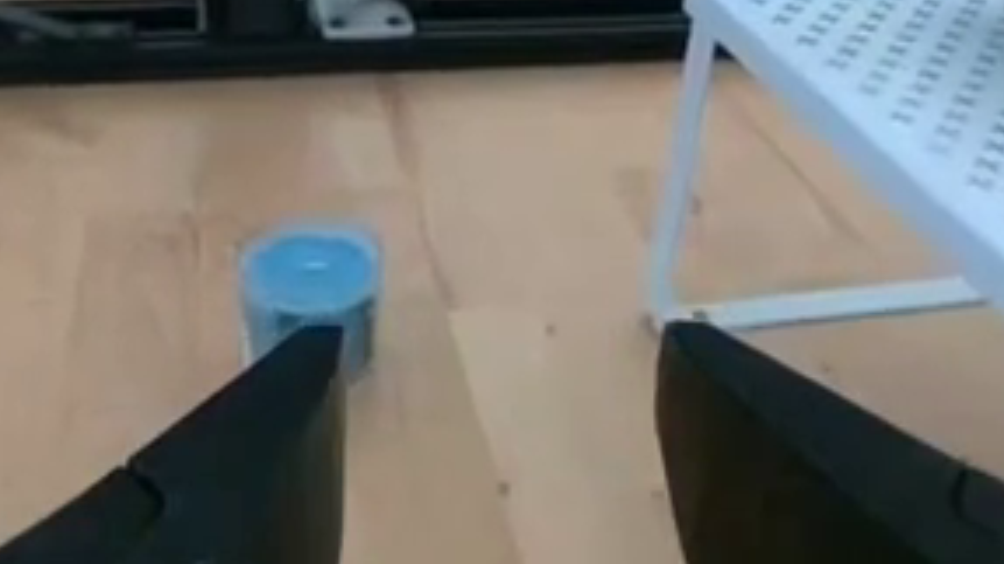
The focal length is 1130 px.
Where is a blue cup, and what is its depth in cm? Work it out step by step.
Pixel: (309, 282)
Opposite edges: (239, 297), (376, 297)
Size in the image = 376 - 239 = 137 px
True size ≈ 4.7 cm
Depth = focal length · true size / size in the image = 1130 · 4.7 / 137 = 38.8 cm
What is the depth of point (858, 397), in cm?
39.7
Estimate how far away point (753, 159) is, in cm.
54.0
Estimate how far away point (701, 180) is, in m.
0.52
